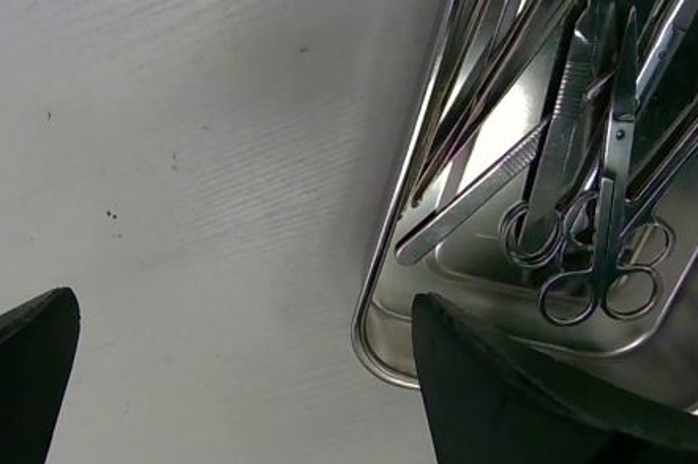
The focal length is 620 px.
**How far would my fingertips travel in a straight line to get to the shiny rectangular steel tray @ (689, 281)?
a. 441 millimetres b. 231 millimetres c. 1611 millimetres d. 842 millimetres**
b.

